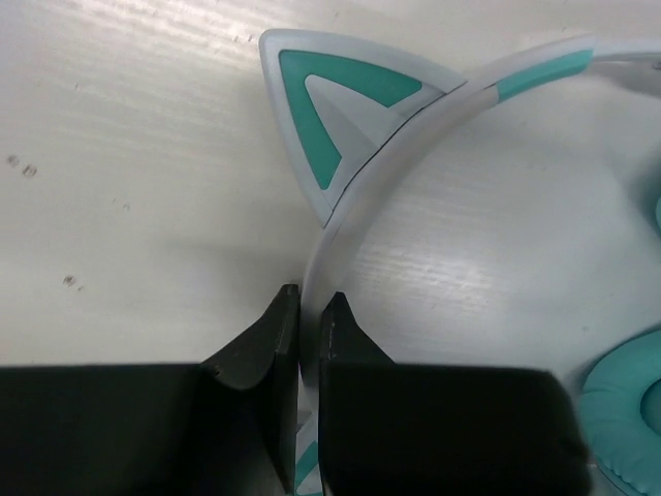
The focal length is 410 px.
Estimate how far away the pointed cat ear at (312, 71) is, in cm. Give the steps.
Actual span ≈ 4.2 cm
Endpoints: (271, 30), (385, 143)
Span in the image = sqrt((385 - 271)^2 + (143 - 30)^2) = 161 px
Depth = focal length * actual span / span in the image = 410 * 4.2 / 161 = 10.7 cm
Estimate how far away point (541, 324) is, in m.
0.168
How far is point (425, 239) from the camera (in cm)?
14.8
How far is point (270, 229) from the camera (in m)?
0.141
